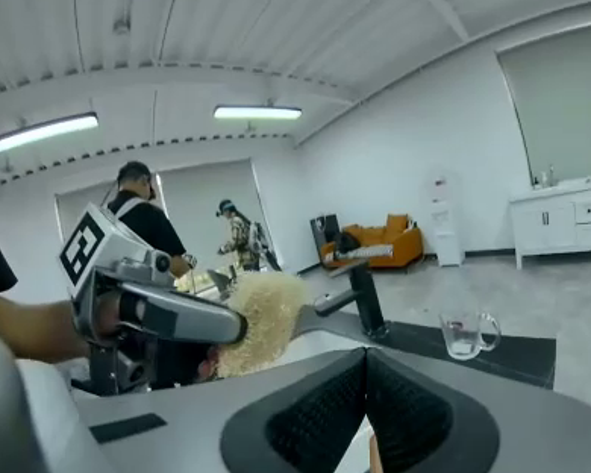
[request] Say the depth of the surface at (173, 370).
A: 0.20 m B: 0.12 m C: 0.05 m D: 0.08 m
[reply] A
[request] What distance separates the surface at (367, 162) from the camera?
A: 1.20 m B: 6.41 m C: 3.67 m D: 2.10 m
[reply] C
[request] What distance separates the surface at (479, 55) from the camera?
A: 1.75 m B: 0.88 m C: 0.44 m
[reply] A
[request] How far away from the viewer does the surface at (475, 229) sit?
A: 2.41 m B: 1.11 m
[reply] A
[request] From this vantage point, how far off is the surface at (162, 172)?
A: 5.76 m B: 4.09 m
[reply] B
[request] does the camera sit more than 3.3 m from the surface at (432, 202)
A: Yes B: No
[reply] B
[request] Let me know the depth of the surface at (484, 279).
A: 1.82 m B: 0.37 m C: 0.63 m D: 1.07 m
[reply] A
